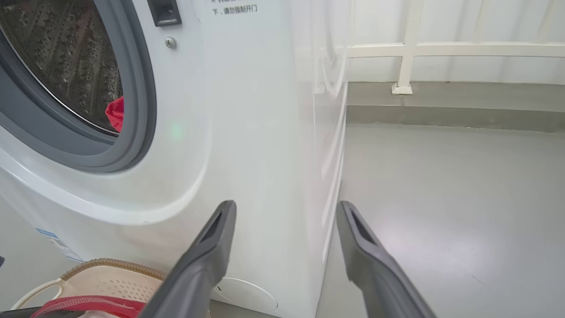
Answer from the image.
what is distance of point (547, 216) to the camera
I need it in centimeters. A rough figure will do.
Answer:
About 52 cm.
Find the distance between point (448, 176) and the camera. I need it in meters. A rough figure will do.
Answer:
Point (448, 176) sits about 0.66 m away.
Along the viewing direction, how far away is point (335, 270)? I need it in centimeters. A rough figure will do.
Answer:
Its depth is about 48 cm.
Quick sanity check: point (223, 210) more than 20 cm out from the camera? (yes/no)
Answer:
no
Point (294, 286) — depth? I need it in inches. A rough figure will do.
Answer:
I'd say 12 in.
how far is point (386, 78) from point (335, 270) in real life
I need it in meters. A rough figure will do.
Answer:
0.76 m
